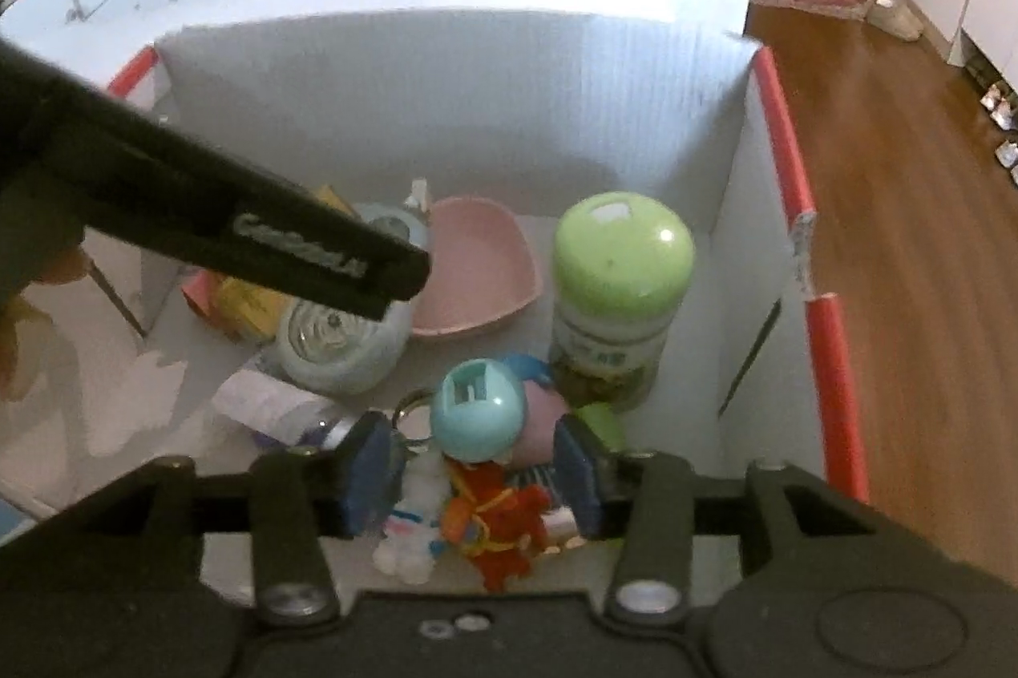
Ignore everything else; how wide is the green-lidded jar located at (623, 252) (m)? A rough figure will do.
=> ~0.04 m
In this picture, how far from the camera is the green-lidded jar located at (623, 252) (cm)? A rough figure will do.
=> ~17 cm
